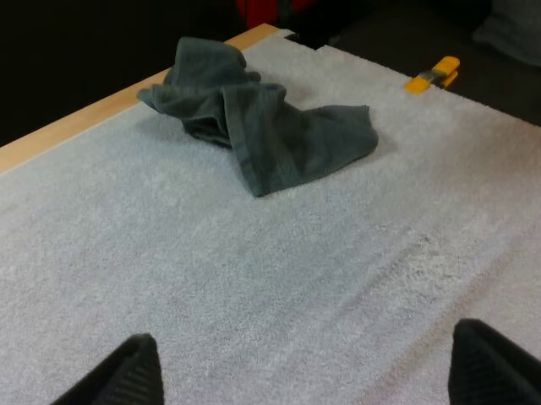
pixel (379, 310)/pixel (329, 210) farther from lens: pixel (329, 210)
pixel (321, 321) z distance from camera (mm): 439
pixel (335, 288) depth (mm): 460
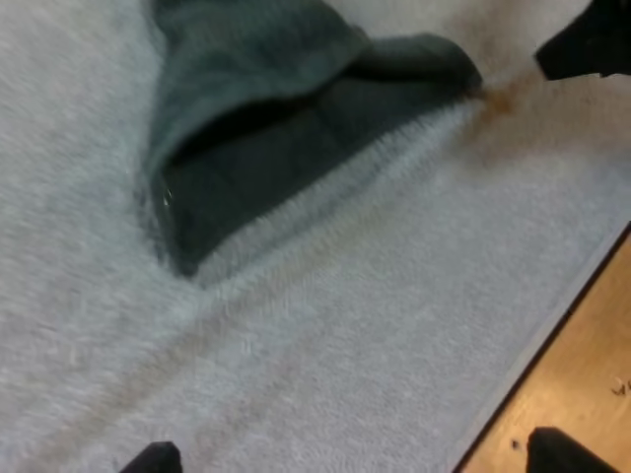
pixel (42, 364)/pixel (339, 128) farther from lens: pixel (339, 128)
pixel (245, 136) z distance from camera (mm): 371
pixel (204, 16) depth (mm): 357
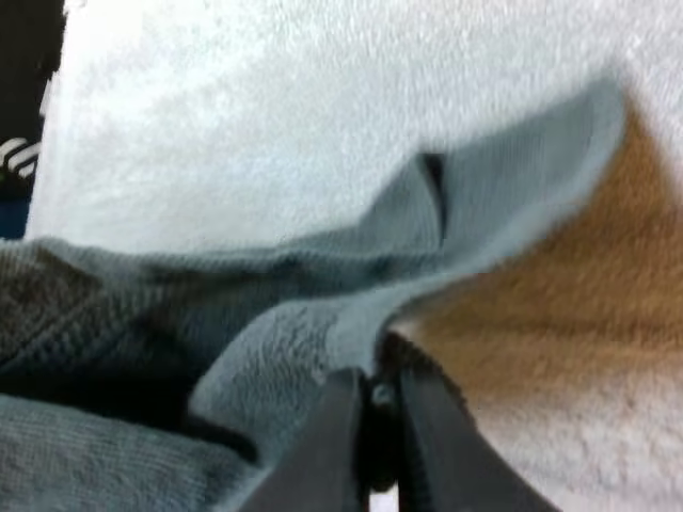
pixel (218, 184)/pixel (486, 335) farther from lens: pixel (218, 184)
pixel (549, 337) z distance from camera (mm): 287
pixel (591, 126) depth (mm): 287
